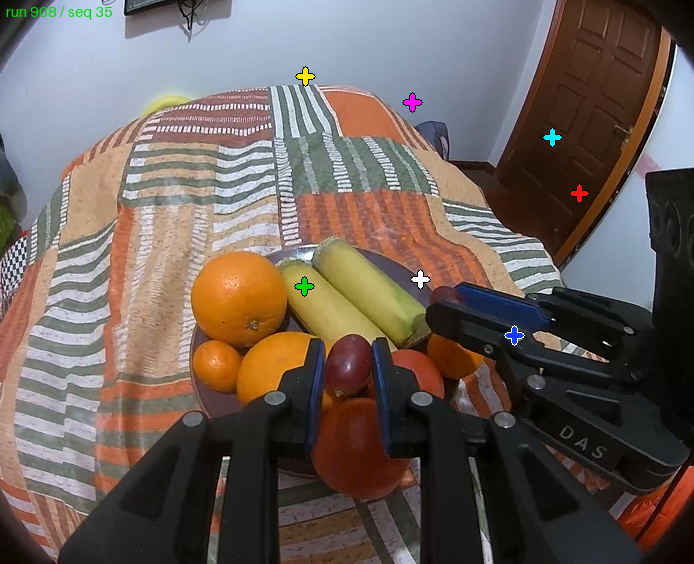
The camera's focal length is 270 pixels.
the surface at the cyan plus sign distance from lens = 1.226 meters
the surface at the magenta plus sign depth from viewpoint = 1.188 meters
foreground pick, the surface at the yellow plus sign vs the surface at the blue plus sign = the surface at the blue plus sign
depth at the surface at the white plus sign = 0.226 meters
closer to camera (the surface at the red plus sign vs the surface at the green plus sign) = the surface at the green plus sign
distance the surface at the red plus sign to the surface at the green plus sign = 1.877 meters
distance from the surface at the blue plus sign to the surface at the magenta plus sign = 1.483 meters
